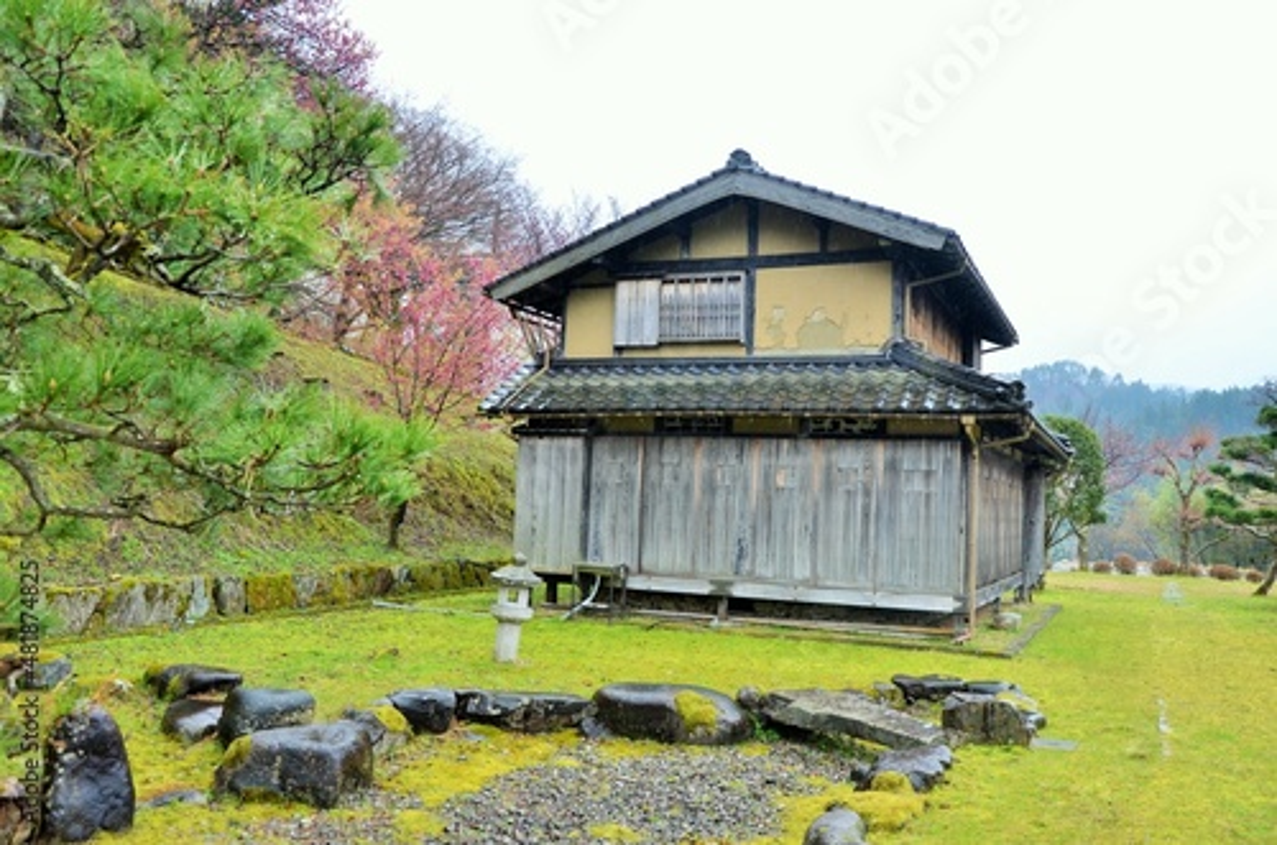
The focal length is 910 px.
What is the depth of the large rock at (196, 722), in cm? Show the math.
Endpoints: (162, 717), (221, 717)
Actual size: about 36.1 cm
Apparent size = 221 - 162 = 59 px
Distance = focal length * actual size / apparent size = 910 * 36.1 / 59 = 556.8 cm
